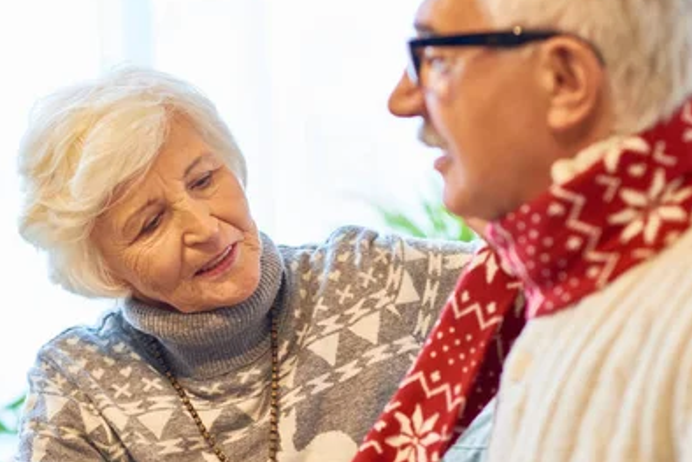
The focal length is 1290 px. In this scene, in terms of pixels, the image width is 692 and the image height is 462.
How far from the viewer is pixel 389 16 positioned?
3645mm

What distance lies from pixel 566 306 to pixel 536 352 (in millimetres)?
57

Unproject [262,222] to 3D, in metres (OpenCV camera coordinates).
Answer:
(-0.23, -0.02, 3.53)

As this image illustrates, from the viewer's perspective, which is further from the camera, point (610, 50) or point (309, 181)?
point (309, 181)

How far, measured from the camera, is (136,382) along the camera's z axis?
1.92 metres

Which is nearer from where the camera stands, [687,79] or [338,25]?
[687,79]

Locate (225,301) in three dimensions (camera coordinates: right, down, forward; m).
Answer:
(-0.17, 0.10, 1.86)

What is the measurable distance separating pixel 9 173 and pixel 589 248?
231 centimetres

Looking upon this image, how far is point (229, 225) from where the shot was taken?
1898 mm

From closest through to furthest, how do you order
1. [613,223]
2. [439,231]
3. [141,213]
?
1. [613,223]
2. [141,213]
3. [439,231]

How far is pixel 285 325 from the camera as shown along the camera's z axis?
1969 mm

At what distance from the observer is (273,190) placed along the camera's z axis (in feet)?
11.6

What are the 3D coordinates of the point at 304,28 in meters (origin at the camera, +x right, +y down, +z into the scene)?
(-0.11, -0.56, 3.59)

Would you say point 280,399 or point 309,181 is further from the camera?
point 309,181

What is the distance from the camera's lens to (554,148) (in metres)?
1.08

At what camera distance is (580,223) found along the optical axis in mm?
1030

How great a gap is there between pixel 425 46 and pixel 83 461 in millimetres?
979

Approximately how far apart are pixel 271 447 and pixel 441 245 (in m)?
0.41

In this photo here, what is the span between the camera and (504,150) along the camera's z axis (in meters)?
1.09

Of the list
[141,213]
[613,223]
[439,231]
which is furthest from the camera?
[439,231]

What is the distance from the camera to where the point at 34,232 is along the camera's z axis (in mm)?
1914

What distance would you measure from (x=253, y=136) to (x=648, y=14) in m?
2.50

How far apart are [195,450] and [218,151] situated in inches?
17.7
